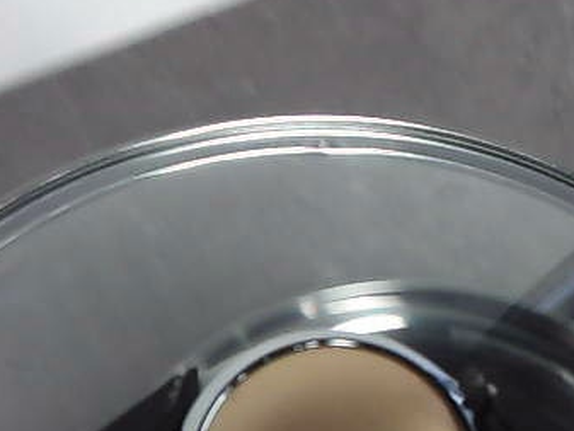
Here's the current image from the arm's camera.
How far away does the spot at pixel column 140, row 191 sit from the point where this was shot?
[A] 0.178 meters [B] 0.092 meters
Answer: [A] 0.178 meters
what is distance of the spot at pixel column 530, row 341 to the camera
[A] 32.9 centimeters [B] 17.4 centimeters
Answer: [B] 17.4 centimeters
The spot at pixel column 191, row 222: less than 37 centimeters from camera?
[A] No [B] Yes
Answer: [B] Yes
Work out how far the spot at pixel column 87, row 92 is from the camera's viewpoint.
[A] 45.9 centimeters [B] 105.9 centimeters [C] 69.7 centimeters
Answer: [C] 69.7 centimeters
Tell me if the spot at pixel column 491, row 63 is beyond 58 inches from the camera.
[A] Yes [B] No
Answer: [B] No
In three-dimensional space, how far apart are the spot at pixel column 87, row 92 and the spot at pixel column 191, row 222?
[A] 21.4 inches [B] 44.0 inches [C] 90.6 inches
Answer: [A] 21.4 inches
